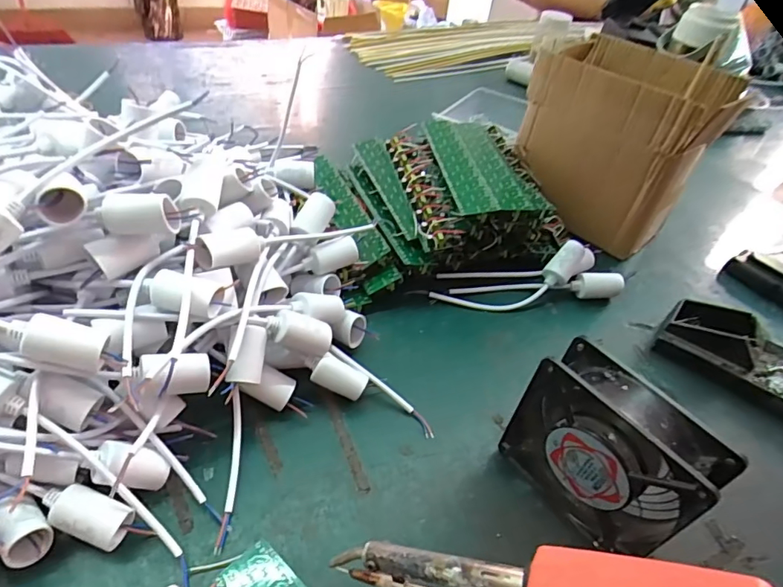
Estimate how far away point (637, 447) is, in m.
0.321
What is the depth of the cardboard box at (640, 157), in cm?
60.5
